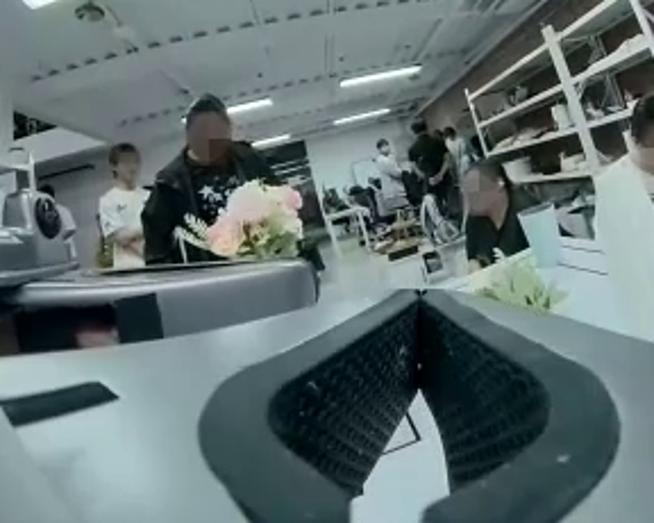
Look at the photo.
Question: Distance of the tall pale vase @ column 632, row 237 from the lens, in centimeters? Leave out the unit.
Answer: 27.1

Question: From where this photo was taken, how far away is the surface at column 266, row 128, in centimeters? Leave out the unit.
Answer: 461.3

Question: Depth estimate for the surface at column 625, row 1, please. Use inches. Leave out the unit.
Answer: 51.1

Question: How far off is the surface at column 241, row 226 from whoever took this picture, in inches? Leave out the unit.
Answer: 21.0

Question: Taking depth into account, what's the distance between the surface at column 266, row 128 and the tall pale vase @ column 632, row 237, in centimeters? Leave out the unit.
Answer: 483.7

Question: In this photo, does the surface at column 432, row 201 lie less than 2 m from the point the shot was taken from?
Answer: no

